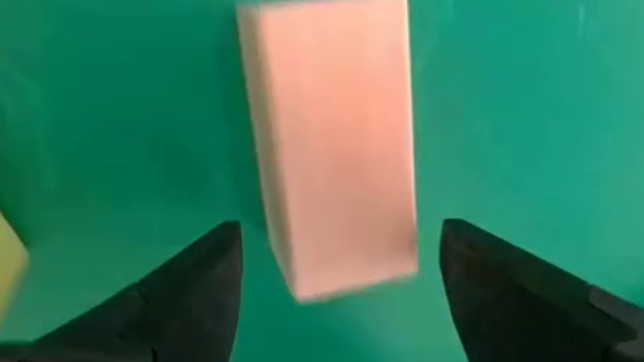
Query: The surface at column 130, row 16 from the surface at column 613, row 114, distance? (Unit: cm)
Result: 12.6
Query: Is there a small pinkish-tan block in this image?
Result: Yes.
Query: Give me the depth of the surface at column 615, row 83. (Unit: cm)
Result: 13.6
